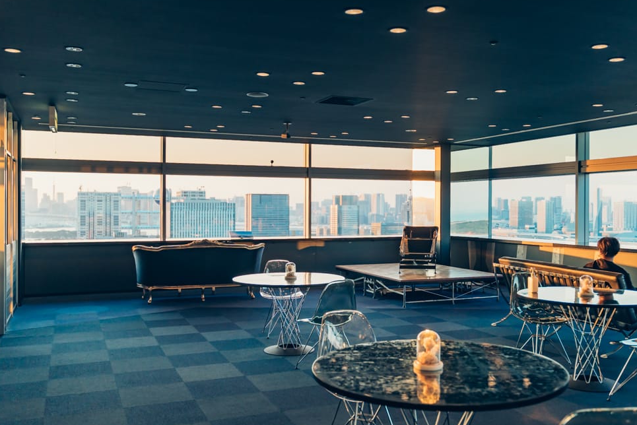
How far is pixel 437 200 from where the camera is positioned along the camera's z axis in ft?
41.6

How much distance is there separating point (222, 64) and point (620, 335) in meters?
5.64

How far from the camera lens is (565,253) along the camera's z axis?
34.4 ft

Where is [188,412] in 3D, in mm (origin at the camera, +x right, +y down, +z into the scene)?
(-960, 1478, 4521)

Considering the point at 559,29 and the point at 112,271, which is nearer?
the point at 559,29

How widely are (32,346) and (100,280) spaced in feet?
13.2

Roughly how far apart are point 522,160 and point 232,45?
810 centimetres

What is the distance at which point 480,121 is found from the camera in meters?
9.49

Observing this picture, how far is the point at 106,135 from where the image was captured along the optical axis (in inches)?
434

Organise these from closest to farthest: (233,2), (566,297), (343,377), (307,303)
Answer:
1. (343,377)
2. (233,2)
3. (566,297)
4. (307,303)

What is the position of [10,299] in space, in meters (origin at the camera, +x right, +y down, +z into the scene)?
(-4.20, 1.19, 8.46)

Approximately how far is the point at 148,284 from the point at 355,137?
4675 millimetres

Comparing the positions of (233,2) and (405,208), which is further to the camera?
(405,208)

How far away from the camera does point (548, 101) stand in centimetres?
765

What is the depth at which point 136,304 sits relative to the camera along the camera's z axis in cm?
975

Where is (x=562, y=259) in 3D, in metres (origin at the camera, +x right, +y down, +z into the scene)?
(4.33, 0.84, 10.53)

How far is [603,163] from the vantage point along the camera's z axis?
10.0 m

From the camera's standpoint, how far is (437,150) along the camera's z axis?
12642 mm

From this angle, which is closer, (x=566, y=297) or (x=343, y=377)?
(x=343, y=377)

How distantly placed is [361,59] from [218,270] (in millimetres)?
5531

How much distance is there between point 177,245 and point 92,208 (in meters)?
1.72

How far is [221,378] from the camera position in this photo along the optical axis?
17.8 ft

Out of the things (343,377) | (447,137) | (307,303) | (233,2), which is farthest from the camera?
(447,137)
